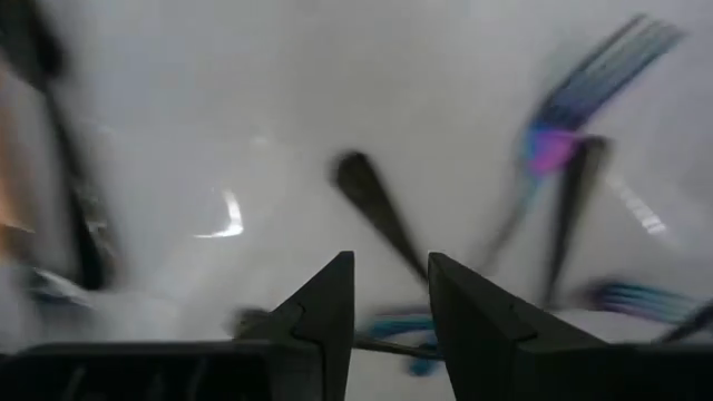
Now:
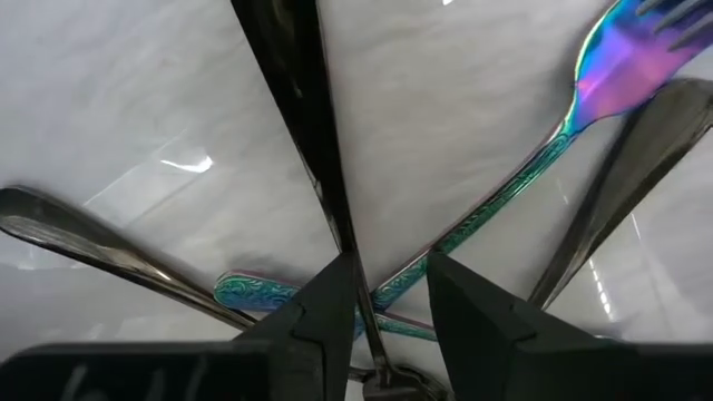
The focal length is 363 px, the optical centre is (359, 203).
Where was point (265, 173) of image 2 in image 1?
[376, 259]
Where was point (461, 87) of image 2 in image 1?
[470, 184]
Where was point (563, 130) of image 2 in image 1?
[533, 185]
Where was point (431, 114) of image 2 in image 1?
[459, 201]
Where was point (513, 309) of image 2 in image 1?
on the gripper
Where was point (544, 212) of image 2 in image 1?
[540, 226]
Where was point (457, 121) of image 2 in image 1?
[474, 200]
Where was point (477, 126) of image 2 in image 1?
[485, 198]
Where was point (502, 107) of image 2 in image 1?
[496, 185]
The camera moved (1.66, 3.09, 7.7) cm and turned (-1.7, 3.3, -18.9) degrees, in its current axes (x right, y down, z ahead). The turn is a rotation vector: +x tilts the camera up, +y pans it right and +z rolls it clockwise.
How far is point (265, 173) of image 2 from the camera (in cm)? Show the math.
In image 1: (376, 259)
Lens distortion: small
With the camera's turn undone = (376, 259) rotated by (1.7, -3.3, 18.9) degrees = (338, 247)
Disparity in y = 247 − 173 = 74 px
Pixels from centre = 247 − 203 = 44 px
Depth = (focal length × move down − pixels from centre × move ahead) ÷ disparity = (363 × 3.09 − 44 × 7.7) ÷ 74 = (1121.67 − 338.8) ÷ 74 = 782.87 ÷ 74 = 10.6 cm
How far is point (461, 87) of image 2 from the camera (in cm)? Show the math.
In image 1: (470, 184)
Lens distortion: small
With the camera's turn undone = (470, 184) rotated by (1.7, -3.3, 18.9) degrees = (450, 207)
Disparity in y = 207 − 87 = 120 px
Pixels from centre = 207 − 203 = 4 px
Depth = (focal length × move down − pixels from centre × move ahead) ÷ disparity = (363 × 3.09 − 4 × 7.7) ÷ 120 = (1121.67 − 30.8) ÷ 120 = 1090.87 ÷ 120 = 9.1 cm
